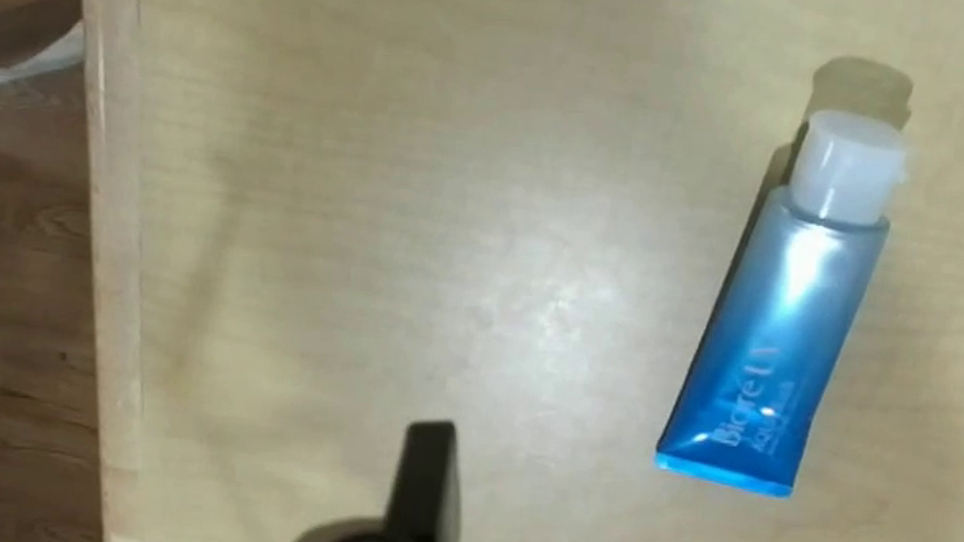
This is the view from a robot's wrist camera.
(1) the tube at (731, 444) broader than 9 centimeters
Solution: nope
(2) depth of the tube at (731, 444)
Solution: about 36.9 centimeters
